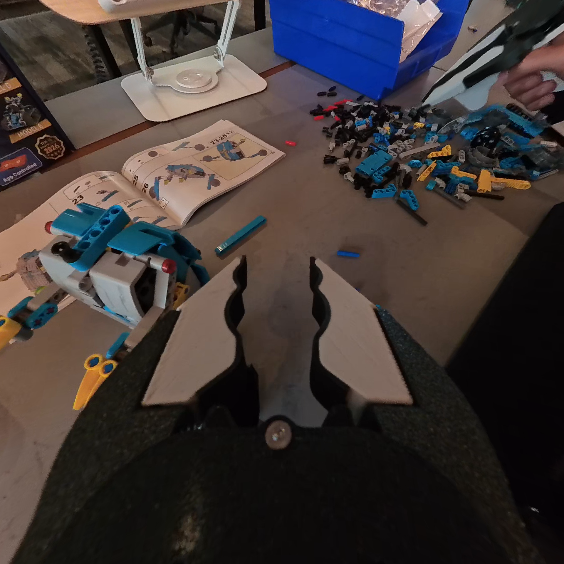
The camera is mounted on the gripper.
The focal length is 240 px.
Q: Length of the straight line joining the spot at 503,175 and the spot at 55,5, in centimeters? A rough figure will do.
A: Roughly 56 cm
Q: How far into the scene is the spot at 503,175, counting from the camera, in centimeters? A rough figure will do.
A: Roughly 32 cm
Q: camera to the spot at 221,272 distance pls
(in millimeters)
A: Roughly 116 mm
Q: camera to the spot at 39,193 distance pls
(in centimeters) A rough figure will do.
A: Roughly 30 cm
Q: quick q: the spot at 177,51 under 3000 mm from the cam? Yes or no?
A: Yes
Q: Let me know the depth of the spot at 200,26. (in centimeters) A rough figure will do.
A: Roughly 193 cm
